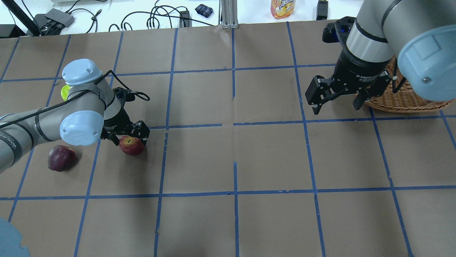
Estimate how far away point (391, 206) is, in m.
0.745
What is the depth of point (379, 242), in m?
0.713
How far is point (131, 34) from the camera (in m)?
1.094
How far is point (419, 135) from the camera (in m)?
0.833
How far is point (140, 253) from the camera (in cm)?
72.7
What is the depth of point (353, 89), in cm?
47.9
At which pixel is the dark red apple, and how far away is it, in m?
(60, 158), 0.797 m
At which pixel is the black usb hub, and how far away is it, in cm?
(57, 16), 123.5 cm
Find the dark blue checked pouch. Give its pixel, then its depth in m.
(205, 11), 1.208 m
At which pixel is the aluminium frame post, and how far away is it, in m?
(228, 8), 0.975 m
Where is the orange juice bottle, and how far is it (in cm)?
(279, 8), 114.6 cm
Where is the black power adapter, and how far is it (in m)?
(321, 8), 1.158 m
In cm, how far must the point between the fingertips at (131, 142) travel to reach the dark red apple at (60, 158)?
22.5
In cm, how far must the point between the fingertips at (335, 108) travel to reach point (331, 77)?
10.7
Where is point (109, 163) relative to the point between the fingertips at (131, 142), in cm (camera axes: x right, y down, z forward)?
-8.7, 7.2, 3.2
